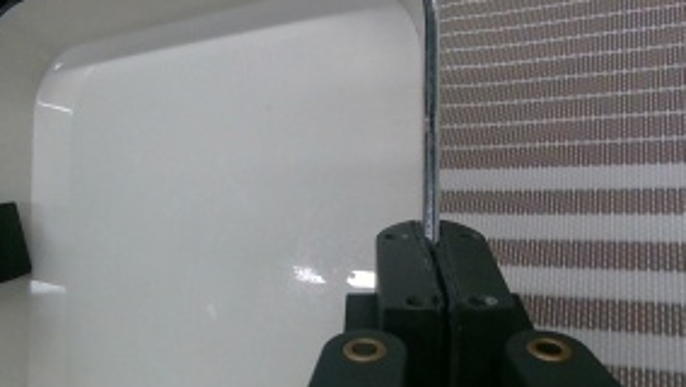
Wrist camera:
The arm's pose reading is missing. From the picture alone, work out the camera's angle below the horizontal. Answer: approximately 46°
